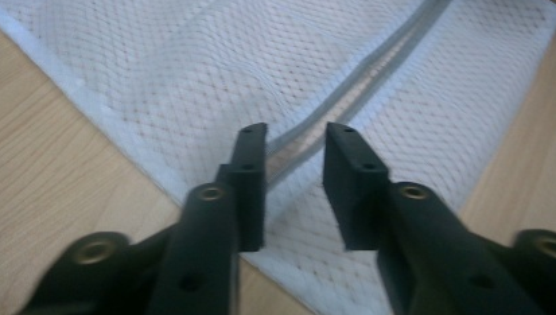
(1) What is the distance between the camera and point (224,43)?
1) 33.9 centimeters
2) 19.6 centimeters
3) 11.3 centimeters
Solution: 2)
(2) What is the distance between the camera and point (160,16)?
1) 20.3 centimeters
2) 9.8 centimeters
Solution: 1)
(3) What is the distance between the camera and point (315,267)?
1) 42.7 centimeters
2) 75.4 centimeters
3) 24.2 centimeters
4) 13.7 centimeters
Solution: 4)
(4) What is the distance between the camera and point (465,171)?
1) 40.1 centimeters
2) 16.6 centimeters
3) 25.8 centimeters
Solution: 2)
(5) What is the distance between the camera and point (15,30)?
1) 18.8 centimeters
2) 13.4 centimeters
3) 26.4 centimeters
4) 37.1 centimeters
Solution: 1)
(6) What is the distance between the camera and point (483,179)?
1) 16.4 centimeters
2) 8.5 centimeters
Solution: 1)
